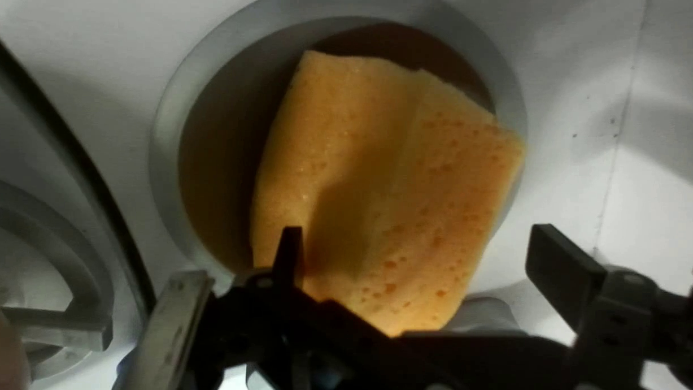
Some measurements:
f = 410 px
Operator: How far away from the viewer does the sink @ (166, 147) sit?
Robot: 17.1 centimetres
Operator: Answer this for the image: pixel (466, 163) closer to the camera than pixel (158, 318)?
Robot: no
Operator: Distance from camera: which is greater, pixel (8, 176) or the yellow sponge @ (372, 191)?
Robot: pixel (8, 176)
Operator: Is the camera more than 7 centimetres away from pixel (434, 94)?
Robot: yes
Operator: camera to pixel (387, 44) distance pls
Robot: 15.5 centimetres
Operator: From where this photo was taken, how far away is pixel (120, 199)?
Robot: 18.4 centimetres
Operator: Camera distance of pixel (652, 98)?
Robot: 17.5 centimetres
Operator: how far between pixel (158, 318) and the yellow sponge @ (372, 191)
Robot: 7.6 centimetres
